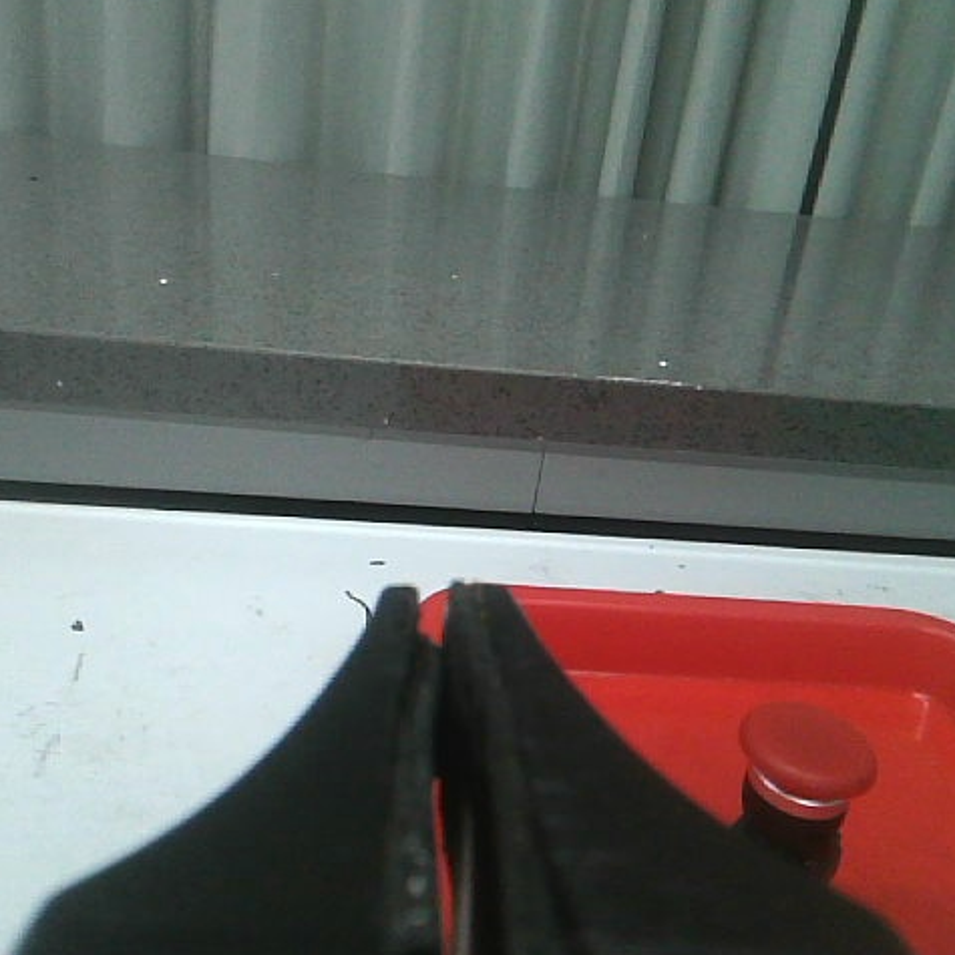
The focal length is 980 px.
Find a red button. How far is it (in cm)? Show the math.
Pixel: (813, 756)
Edges: (744, 751), (871, 751)
Apparent size = 871 - 744 = 127 px
True size ≈ 3.7 cm
Depth = focal length × true size / apparent size = 980 × 3.7 / 127 = 28.6 cm
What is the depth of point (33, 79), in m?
1.057
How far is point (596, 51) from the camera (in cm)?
109.6
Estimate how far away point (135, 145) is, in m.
1.083
